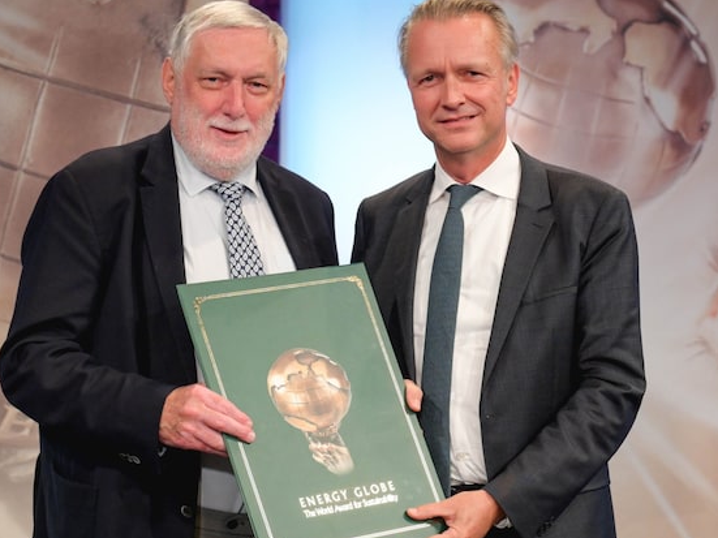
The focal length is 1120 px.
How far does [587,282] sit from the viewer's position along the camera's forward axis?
223 cm

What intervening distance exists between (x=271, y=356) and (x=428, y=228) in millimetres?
516

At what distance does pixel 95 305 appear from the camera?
2.25 m

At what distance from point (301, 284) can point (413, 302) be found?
0.27m

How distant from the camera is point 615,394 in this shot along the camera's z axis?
2.19m

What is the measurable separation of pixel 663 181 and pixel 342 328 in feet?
7.25

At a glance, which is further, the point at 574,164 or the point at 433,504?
the point at 574,164

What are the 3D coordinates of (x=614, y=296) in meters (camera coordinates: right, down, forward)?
(0.50, 0.05, 2.22)

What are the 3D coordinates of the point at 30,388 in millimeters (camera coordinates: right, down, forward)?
(-634, 231, 2151)

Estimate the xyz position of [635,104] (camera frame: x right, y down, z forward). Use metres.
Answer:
(0.98, -0.58, 4.02)

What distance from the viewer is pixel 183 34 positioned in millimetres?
2385

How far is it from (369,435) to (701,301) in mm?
2283

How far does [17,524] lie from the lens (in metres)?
4.10

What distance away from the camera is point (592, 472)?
218cm

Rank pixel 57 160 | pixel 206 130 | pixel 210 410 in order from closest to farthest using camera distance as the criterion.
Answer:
1. pixel 210 410
2. pixel 206 130
3. pixel 57 160

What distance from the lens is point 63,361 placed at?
7.04 feet

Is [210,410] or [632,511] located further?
[632,511]

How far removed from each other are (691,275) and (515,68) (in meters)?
1.87

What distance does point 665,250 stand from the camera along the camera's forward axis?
4030mm

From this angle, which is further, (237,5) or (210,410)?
(237,5)

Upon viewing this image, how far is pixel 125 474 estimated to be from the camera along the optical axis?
220 centimetres

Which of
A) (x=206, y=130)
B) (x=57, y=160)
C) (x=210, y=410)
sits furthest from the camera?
(x=57, y=160)

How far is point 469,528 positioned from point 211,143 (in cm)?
95
